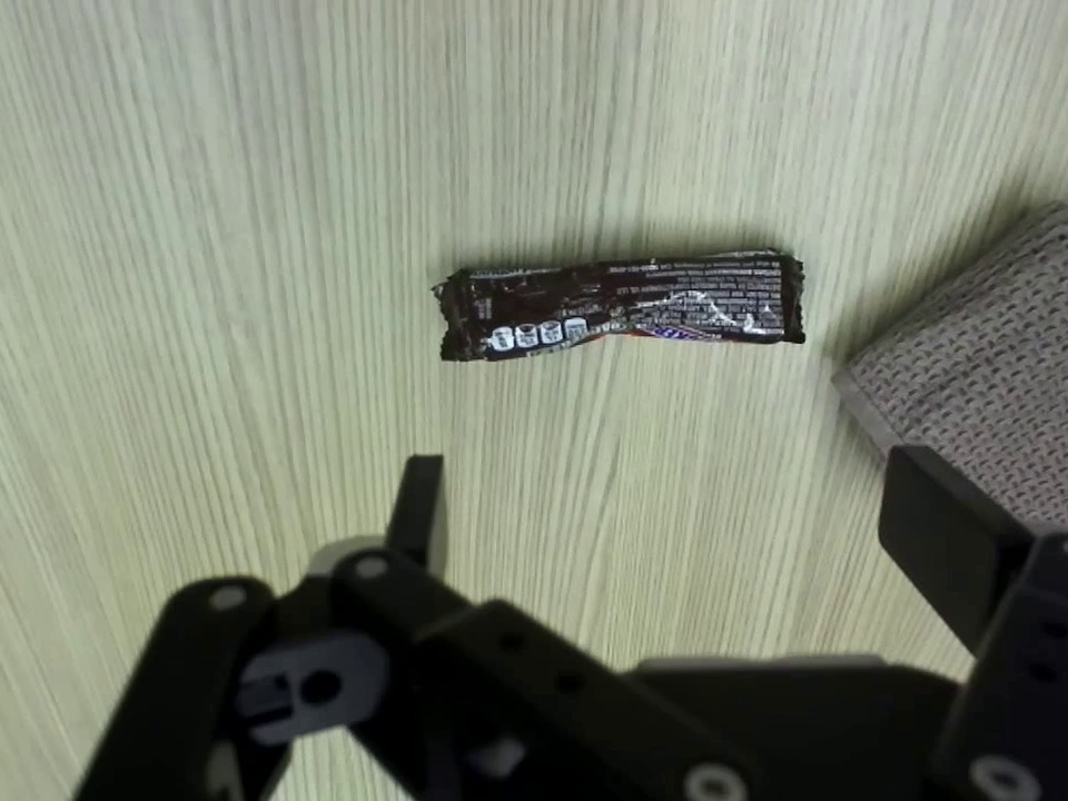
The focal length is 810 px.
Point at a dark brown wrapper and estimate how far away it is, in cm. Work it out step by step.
Position in the image: (705, 298)
Opposite edges: (443, 315), (799, 295)
Size in pixels = sqrt((799 - 443)^2 + (315 - 295)^2) = 357 px
Actual size ≈ 12.3 cm
Depth = focal length * actual size / size in pixels = 810 * 12.3 / 357 = 27.9 cm
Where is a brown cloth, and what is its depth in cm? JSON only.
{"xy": [1041, 374], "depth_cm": 26.8}
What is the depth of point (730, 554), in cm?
36.5
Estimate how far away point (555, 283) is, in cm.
27.9
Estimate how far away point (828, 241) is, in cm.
28.8
